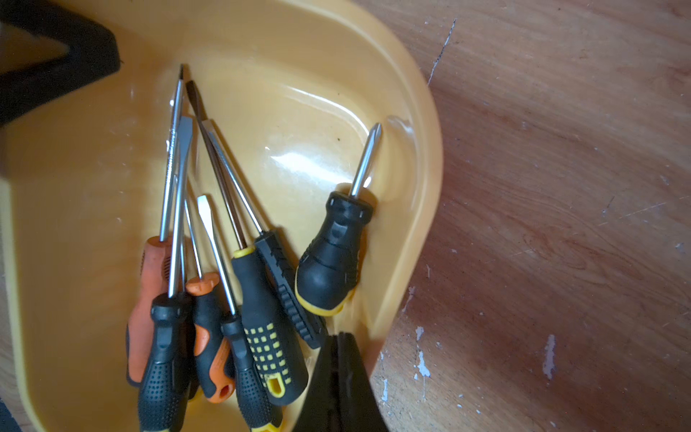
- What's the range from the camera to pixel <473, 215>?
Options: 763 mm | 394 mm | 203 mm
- 203 mm
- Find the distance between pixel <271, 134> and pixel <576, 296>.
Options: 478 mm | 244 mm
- 244 mm
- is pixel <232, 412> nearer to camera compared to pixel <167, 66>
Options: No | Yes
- No
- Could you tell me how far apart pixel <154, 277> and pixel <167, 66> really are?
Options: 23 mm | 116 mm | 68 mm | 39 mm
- 116 mm
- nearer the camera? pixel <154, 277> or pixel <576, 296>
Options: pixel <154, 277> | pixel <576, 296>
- pixel <154, 277>
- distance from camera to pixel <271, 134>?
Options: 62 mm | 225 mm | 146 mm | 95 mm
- 146 mm
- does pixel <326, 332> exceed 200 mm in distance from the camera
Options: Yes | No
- No
